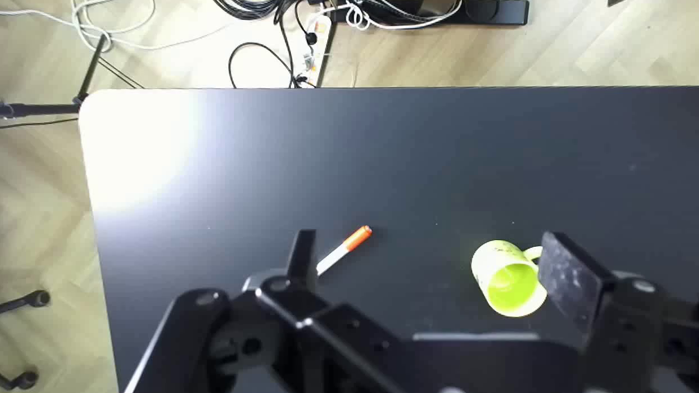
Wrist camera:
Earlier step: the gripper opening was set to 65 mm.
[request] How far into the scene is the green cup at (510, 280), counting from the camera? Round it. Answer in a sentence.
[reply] Seen from the camera, the green cup at (510, 280) lies at a depth of 64 centimetres.
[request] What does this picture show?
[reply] A robot gripper is above a dark table holding a white and orange marker and a mug with a lime-green inside, with cables on the wooden floor beyond.
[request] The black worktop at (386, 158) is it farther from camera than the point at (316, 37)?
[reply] no
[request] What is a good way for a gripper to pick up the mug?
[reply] Grip it gently by the handle or rim.
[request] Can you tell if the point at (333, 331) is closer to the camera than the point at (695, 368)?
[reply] yes
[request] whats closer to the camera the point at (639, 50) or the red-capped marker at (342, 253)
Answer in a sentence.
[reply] Of the red-capped marker at (342, 253) and the point at (639, 50), the one nearer the lens is the red-capped marker at (342, 253).
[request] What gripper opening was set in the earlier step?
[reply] 65 mm
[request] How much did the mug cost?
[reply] The photo can't tell me the mug's price.
